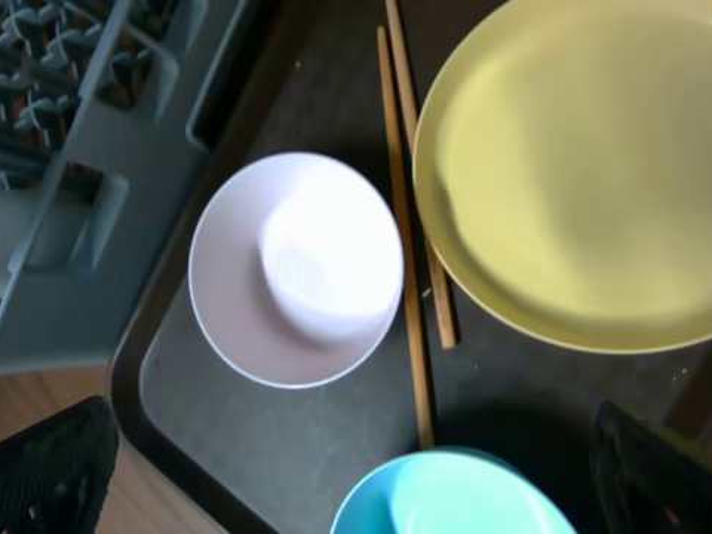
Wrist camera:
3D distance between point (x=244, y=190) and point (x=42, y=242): 11 centimetres
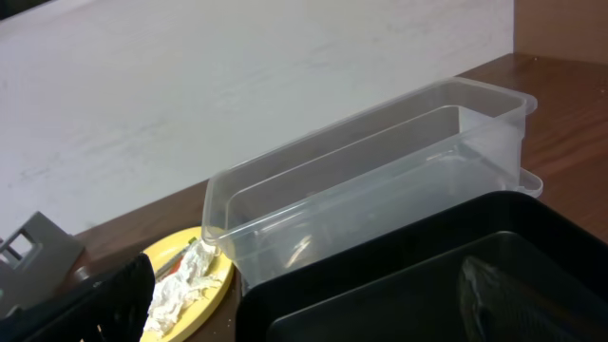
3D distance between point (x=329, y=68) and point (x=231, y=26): 19 centimetres
